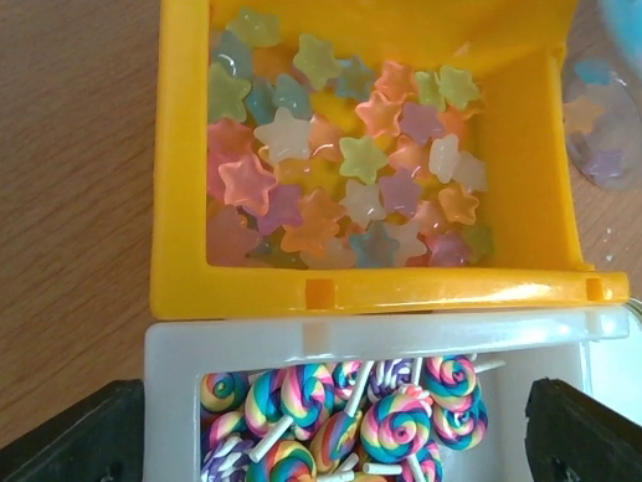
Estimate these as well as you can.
Prompt: Give a pixel on the white bin, and its distance along the optical axis in meters.
Response: x=178, y=358, 0.096m

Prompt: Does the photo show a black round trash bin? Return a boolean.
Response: false

